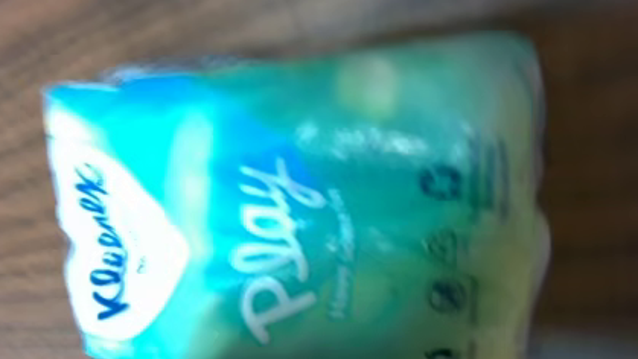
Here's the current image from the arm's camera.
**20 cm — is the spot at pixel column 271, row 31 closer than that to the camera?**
yep

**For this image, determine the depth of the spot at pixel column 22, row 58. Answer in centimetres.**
approx. 10.9 cm

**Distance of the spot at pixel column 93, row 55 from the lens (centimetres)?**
approx. 10.3 cm

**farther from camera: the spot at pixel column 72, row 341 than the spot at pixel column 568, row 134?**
yep

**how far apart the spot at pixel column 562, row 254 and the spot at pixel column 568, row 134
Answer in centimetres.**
approx. 1.9 cm

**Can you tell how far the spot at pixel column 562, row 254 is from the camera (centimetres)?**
approx. 8.4 cm

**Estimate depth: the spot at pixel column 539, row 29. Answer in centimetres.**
approx. 7.8 cm

